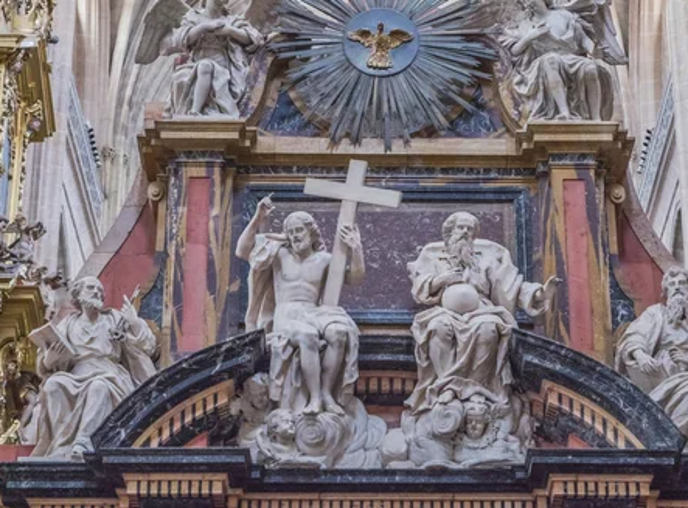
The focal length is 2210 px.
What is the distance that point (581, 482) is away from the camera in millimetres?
14985

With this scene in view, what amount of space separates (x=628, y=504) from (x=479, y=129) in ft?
14.7

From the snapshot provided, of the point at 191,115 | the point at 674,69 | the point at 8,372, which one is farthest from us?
the point at 674,69

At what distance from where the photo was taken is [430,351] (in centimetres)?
1590

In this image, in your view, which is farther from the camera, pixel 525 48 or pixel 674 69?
pixel 674 69

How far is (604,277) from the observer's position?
17.5 m

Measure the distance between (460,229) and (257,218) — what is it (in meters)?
1.52

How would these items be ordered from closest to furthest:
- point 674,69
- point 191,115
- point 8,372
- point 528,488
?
point 528,488, point 191,115, point 8,372, point 674,69

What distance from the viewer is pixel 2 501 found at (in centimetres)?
1558

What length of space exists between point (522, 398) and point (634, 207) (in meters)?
3.07

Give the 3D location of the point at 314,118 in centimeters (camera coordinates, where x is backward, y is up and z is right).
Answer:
(-1842, 113, -25)

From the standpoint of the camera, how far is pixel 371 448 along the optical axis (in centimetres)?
1576

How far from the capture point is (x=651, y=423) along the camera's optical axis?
15.2 metres

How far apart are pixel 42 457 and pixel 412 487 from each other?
2.61 m

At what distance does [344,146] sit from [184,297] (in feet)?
6.62

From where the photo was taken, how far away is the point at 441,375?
15.8 metres

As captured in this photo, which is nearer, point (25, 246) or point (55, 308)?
point (55, 308)

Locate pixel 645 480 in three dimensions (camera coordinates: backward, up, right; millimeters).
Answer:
(-14927, -1531, 2034)

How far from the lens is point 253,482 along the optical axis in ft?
50.0

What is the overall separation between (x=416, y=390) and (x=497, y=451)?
2.56 feet

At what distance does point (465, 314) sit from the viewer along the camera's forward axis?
1603 centimetres

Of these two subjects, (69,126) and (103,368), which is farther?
(69,126)

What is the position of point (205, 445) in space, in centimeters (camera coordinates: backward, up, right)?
(-1560, -135, -97)
